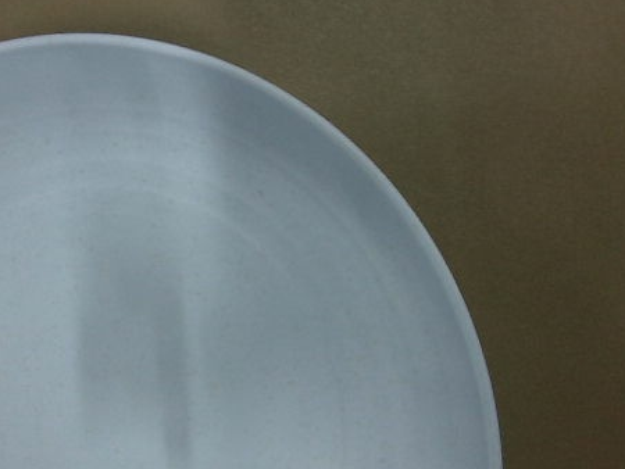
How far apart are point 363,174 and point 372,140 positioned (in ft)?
0.103

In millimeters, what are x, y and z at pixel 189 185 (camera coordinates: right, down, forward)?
(-36, -14, 187)

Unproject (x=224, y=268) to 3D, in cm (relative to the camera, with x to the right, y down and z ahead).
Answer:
(-2.6, 1.0, 18.8)

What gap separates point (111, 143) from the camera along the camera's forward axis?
186 mm

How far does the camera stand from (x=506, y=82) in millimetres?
187

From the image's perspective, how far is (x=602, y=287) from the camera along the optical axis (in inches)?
7.25

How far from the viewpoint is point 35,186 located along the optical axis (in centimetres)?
19.1

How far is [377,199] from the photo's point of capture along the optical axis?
0.164 meters

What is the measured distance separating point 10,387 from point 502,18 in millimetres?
184

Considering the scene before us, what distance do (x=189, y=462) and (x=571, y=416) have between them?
0.110 metres

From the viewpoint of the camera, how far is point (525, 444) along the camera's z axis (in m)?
0.186

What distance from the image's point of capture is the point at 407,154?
0.190 m

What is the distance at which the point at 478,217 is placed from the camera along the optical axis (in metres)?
0.188

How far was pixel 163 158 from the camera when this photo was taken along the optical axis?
186 millimetres

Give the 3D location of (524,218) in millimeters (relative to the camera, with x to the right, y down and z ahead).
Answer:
(61, -5, 186)

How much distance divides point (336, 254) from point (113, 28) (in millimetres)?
102

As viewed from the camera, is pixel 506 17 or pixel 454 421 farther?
pixel 506 17

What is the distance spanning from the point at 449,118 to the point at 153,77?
8.6 centimetres

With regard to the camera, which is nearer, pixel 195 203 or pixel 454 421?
pixel 454 421

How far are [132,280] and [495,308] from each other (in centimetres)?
10.6
